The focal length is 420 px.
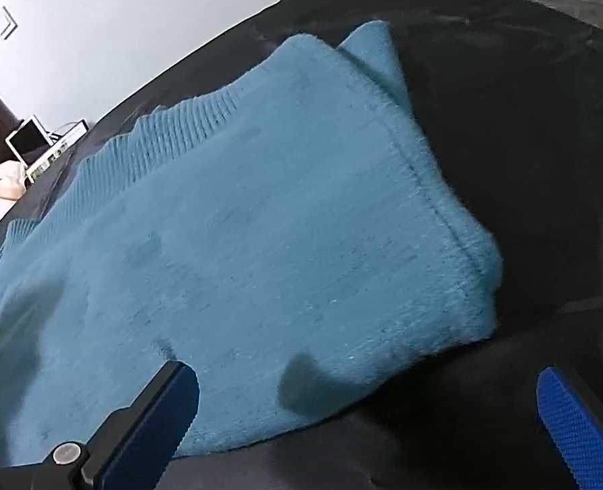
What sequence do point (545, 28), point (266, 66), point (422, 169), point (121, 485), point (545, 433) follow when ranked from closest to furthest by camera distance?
point (121, 485) → point (545, 433) → point (422, 169) → point (545, 28) → point (266, 66)

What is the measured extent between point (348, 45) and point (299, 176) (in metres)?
0.097

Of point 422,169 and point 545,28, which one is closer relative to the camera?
point 422,169

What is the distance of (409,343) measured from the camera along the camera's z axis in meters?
0.119

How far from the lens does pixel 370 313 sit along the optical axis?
0.131 meters

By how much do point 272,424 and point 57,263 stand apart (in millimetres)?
250

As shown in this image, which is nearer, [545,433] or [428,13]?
[545,433]

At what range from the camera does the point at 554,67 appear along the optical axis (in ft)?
0.572

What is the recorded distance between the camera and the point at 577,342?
3.98 inches

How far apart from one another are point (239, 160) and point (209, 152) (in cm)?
3.4

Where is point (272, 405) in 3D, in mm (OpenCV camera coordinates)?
(-11, 54, 134)

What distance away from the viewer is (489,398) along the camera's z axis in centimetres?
10.6

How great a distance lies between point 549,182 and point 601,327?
64 mm

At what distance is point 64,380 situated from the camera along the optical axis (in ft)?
0.681

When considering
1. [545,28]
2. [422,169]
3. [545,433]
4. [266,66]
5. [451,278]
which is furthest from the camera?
[266,66]

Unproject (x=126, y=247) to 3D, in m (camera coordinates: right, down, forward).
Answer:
(-0.110, 0.002, 0.244)

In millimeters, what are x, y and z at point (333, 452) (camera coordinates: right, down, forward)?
(8, 65, 120)

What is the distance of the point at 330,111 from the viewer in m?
0.205

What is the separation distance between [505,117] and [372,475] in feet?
0.525

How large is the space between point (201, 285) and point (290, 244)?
49 mm

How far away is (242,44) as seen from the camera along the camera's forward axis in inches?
17.32

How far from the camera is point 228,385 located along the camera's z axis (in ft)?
0.485

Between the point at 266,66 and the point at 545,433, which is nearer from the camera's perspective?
the point at 545,433
